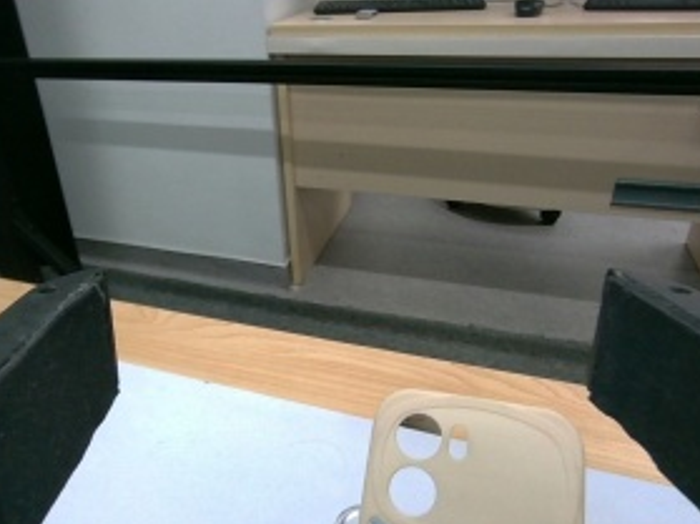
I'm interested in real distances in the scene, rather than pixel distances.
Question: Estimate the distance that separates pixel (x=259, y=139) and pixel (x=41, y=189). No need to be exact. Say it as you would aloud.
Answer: Sixty-one centimetres

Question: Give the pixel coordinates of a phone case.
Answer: (x=475, y=485)

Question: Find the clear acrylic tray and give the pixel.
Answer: Clear acrylic tray not found

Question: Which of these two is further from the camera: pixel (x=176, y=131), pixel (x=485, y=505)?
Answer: Pixel (x=176, y=131)

